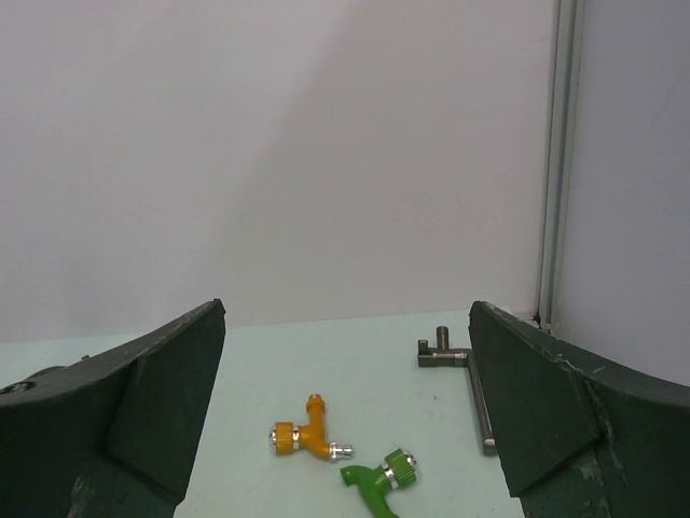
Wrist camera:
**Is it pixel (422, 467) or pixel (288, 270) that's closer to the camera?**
pixel (422, 467)

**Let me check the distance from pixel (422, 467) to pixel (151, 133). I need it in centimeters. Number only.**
65.2

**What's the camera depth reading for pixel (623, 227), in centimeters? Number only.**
52.5

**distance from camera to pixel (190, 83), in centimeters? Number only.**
66.2

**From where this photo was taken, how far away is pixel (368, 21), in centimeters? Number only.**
61.4

